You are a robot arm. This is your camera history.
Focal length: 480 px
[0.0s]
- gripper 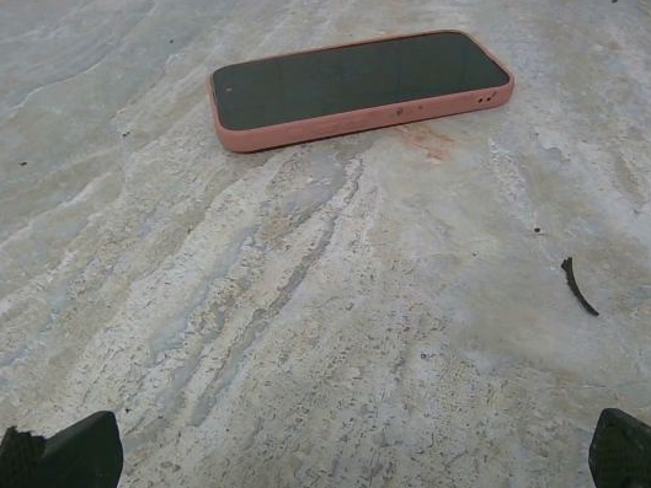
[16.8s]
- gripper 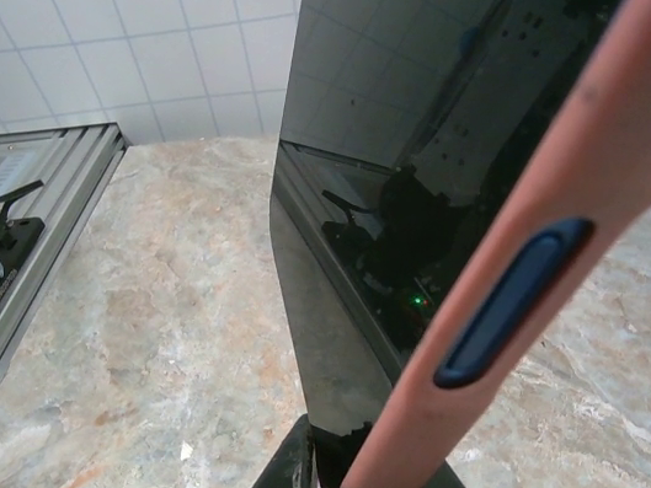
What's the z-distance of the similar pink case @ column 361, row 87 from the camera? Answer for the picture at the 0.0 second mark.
It's 23.8 cm away.
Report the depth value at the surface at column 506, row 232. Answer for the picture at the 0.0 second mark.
I'd say 17.9 cm.
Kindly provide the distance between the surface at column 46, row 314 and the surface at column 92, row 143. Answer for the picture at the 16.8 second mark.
~30.9 cm
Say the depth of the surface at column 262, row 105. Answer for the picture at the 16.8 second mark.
67.8 cm from the camera.
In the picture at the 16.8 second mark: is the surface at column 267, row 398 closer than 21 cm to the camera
No.
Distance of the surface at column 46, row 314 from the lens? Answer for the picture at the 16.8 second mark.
43.1 cm, roughly.
